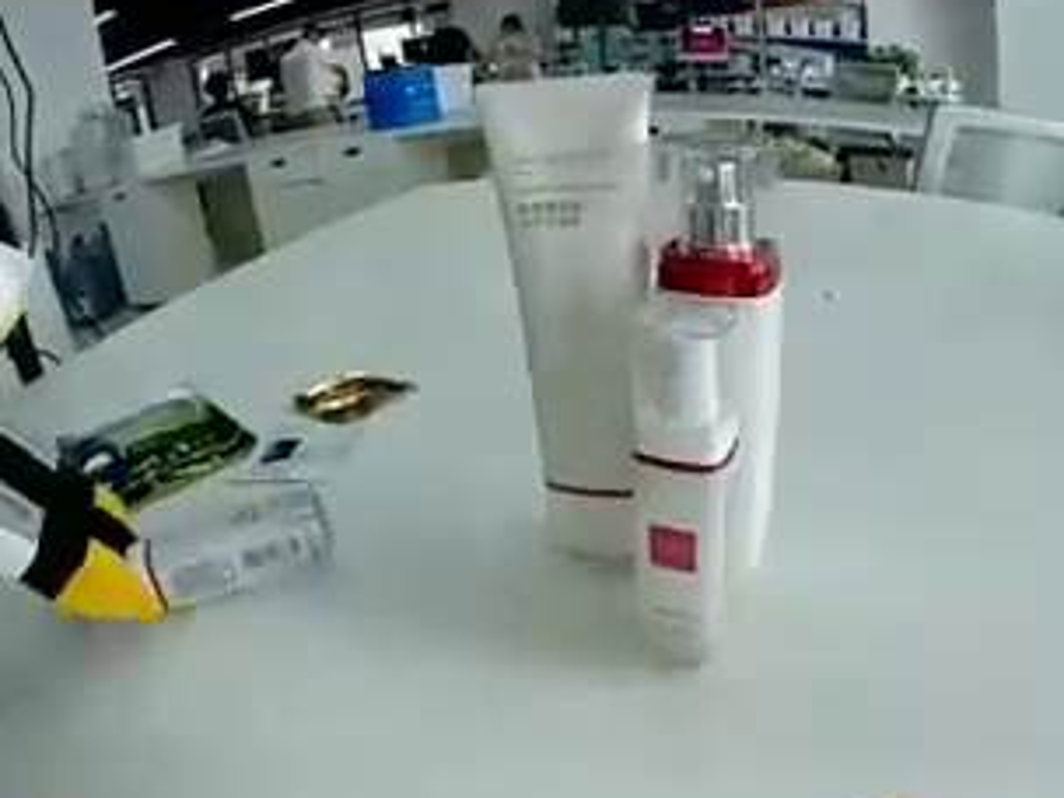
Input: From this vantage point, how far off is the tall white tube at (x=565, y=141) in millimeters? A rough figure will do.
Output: 220
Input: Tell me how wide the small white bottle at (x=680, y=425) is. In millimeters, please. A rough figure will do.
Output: 28
